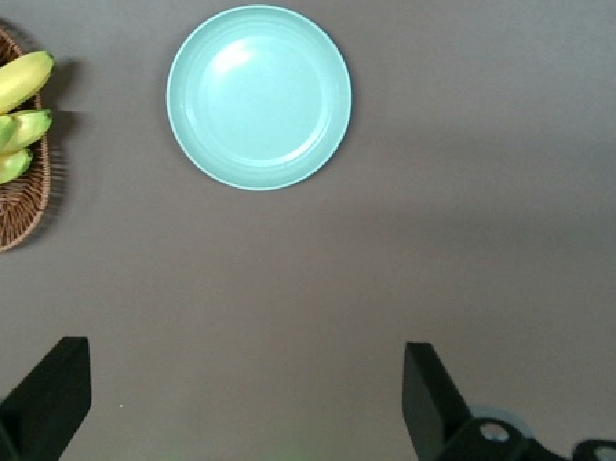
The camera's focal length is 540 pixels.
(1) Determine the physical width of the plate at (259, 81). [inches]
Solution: 7.8 in
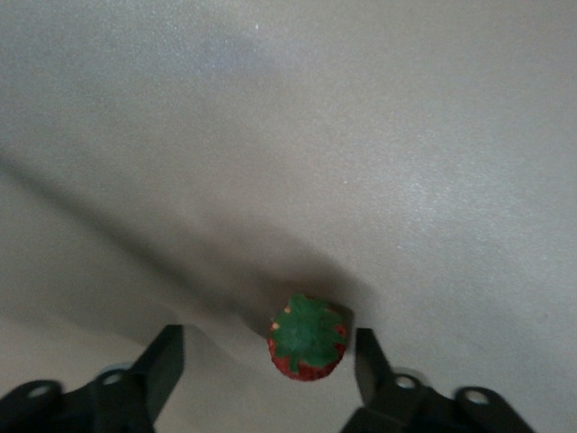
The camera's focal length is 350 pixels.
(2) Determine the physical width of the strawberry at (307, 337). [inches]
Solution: 1.2 in
